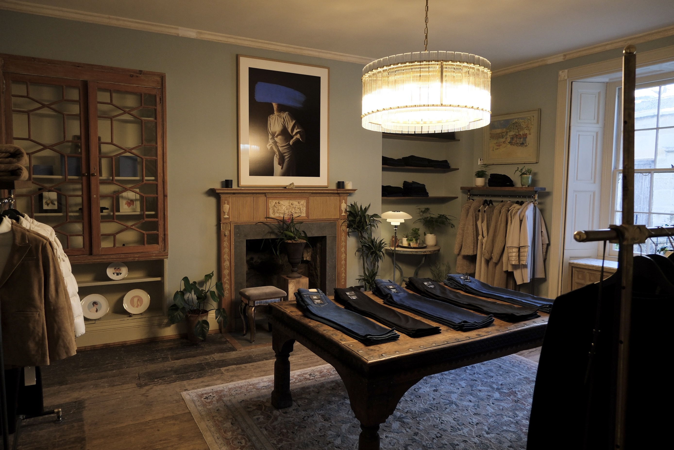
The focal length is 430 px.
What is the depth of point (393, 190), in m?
5.530
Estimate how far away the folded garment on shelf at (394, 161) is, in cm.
567.1
